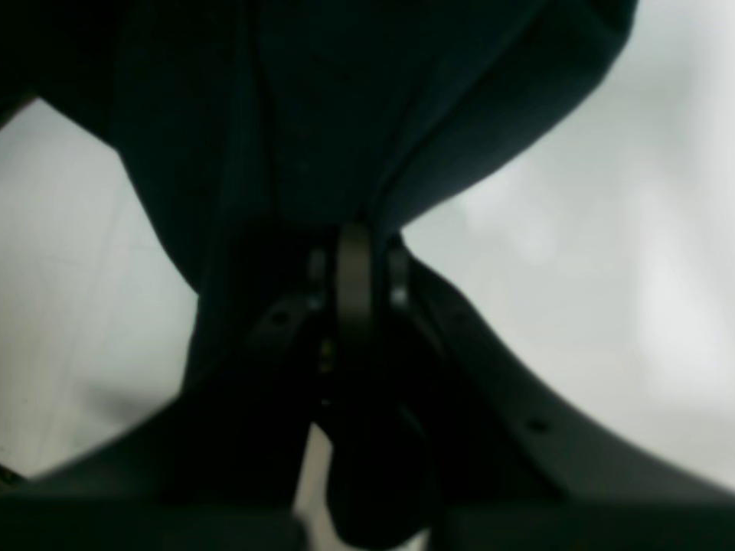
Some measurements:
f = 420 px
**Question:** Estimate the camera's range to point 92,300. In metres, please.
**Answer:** Depth: 0.219 m.

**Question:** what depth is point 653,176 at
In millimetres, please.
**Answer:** Its depth is about 151 mm.

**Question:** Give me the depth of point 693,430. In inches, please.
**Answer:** I'd say 5.6 in.

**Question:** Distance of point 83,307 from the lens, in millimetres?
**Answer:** 222 mm.

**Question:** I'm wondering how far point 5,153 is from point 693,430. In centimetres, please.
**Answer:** My estimate is 37.7 cm.

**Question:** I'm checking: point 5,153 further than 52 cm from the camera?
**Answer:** no

